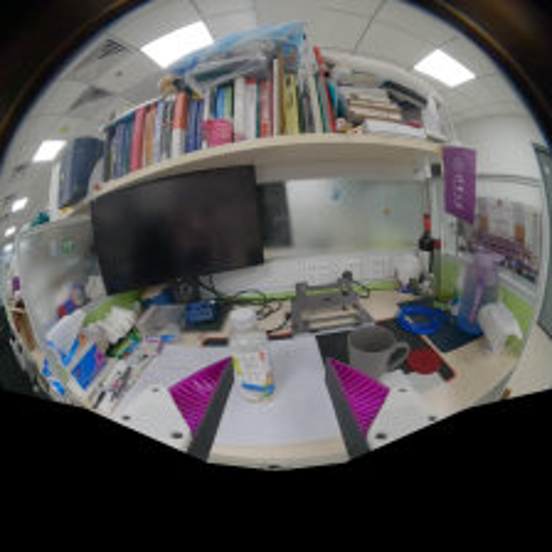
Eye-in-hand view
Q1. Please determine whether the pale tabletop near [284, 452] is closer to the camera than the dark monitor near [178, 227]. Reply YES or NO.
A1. YES

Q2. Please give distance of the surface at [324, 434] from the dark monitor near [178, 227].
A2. Approx. 62.3cm

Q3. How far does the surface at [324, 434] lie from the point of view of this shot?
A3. Approx. 25.8cm

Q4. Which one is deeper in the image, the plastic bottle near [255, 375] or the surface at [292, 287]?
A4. The surface at [292, 287]

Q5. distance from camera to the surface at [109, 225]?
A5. Approx. 50.1cm

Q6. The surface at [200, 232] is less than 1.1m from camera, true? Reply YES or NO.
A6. YES

